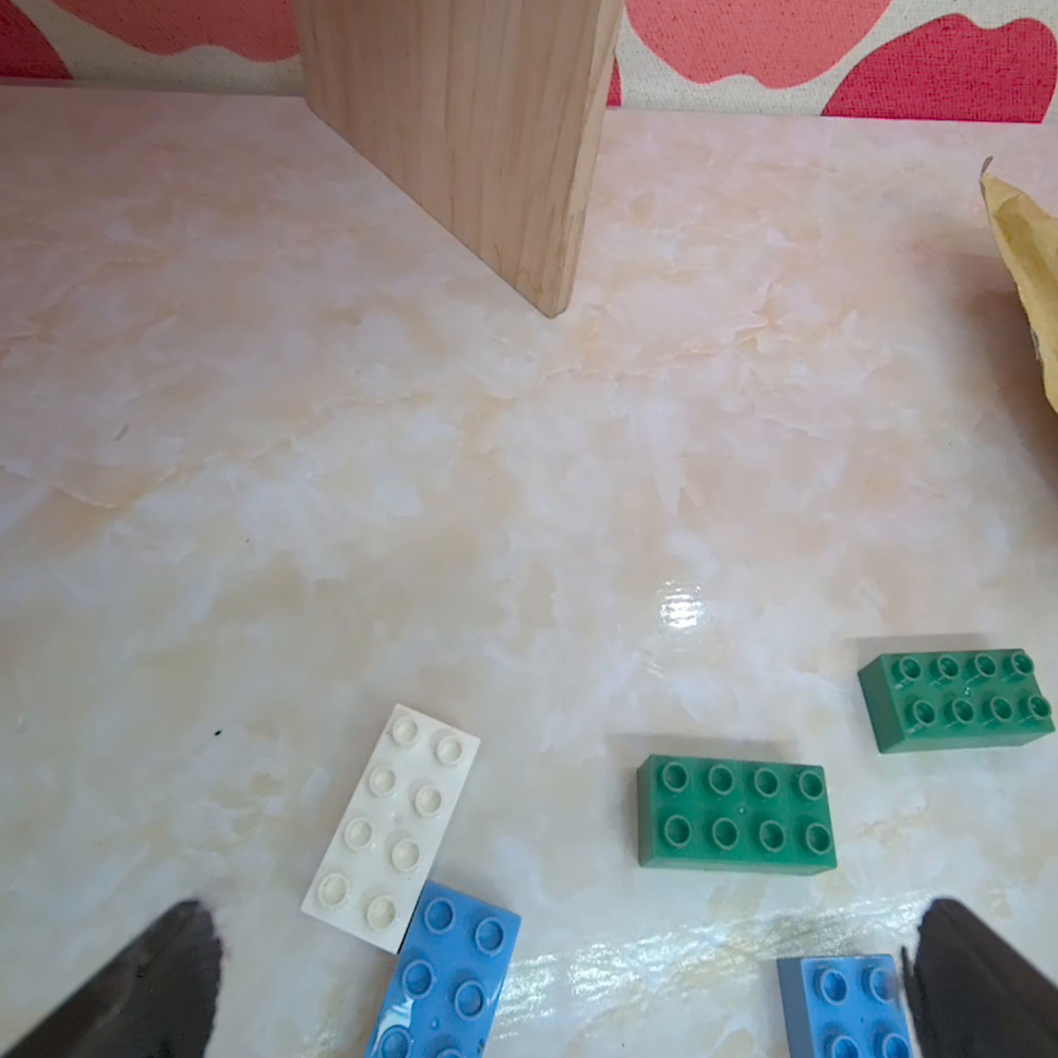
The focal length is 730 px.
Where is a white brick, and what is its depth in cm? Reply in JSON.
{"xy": [392, 828], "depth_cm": 23.0}
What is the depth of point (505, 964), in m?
0.216
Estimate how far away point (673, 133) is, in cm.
46.6
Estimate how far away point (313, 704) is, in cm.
26.5
